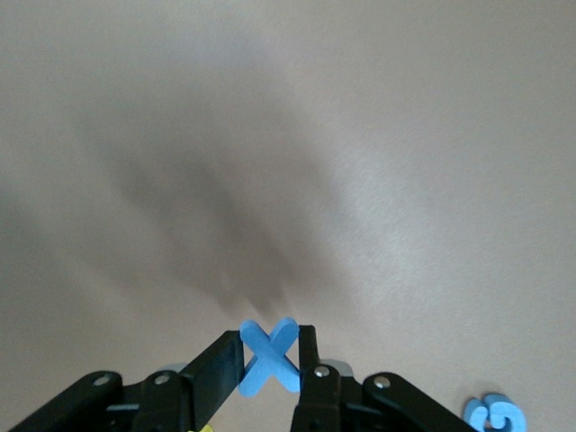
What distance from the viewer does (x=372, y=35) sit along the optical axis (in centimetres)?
17.9

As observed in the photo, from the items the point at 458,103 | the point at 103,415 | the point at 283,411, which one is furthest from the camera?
the point at 283,411

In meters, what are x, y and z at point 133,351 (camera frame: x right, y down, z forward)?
(-0.092, 0.079, 0.203)

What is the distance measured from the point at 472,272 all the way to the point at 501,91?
97 mm

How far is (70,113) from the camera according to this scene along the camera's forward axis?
0.19 m

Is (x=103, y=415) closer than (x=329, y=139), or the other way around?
(x=103, y=415)

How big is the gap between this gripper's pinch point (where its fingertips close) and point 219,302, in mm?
46

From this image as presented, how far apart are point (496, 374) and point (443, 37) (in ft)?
0.61

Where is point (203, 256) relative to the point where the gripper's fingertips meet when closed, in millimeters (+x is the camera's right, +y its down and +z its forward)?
(-37, -38, 31)

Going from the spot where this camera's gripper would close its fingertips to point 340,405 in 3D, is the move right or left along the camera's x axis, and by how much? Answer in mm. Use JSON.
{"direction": "right", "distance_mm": 25}

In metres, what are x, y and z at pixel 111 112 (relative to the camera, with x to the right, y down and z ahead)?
(-0.097, -0.057, 0.188)

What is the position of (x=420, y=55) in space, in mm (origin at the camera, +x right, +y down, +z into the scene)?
(68, -84, 180)

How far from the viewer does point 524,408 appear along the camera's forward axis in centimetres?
19.8

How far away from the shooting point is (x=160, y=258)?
0.20 m

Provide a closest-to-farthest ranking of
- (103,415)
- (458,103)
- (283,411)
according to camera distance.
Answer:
1. (103,415)
2. (458,103)
3. (283,411)

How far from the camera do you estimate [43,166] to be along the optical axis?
0.19 metres

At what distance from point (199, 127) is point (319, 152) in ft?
0.22

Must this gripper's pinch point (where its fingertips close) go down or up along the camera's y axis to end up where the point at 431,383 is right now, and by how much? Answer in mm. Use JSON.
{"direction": "down", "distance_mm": 36}

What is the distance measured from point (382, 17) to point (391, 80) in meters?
0.03

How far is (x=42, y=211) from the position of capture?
0.642 ft

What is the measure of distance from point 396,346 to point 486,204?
9.3 centimetres

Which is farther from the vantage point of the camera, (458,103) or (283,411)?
(283,411)

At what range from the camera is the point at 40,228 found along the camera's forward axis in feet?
0.65

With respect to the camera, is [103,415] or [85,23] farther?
[85,23]

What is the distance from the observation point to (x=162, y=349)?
20.2 cm

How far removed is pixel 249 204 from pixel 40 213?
0.12m

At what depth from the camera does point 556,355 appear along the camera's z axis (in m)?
0.19
